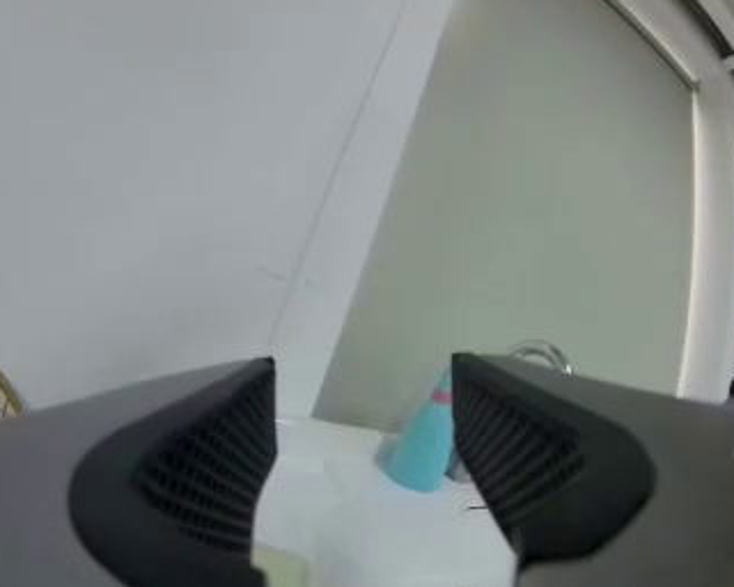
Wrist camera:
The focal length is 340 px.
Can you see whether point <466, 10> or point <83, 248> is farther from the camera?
Point <466, 10>.
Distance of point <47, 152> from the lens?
368mm.
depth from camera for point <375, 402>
729mm.
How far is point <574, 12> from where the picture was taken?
888mm.
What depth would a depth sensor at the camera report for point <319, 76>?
487mm.
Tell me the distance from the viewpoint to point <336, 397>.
699mm.
